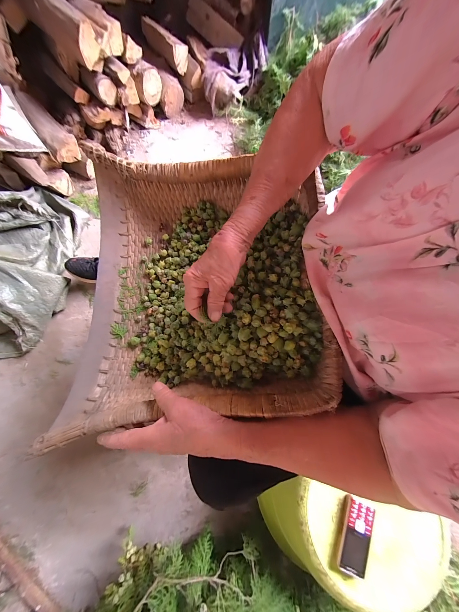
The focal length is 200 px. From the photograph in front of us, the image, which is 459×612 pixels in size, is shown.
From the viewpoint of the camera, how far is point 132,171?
36.6cm

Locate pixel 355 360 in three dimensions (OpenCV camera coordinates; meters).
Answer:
(0.162, 0.070, 0.257)

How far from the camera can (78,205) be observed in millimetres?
787

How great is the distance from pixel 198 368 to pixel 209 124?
1.09 m

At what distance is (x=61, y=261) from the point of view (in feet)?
2.24

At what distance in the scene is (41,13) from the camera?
1.892 ft

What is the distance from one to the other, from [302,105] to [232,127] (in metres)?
0.89

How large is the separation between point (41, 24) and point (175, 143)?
1.482ft

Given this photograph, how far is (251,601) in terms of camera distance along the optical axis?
1.423 ft

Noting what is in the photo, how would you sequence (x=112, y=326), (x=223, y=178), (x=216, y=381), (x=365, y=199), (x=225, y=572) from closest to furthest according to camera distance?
(x=365, y=199)
(x=216, y=381)
(x=223, y=178)
(x=112, y=326)
(x=225, y=572)

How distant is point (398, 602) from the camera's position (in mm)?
376

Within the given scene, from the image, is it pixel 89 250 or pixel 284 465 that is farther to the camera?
pixel 89 250

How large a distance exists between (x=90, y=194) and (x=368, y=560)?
52.16 inches

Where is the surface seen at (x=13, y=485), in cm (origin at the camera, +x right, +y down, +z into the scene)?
(-62.6, 52.0, 58.0)

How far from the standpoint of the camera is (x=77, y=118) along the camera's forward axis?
741 millimetres

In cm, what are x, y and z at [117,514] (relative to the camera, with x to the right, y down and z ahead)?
(-32.4, 60.1, 58.0)

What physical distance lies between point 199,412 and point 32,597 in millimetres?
822

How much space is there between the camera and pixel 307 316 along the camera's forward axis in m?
0.29

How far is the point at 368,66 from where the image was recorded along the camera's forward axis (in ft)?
0.58

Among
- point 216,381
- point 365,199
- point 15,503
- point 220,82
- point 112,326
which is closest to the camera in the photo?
point 365,199

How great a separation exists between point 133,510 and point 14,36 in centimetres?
153.1

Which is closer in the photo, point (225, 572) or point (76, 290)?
point (225, 572)

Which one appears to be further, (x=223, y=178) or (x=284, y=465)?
(x=223, y=178)
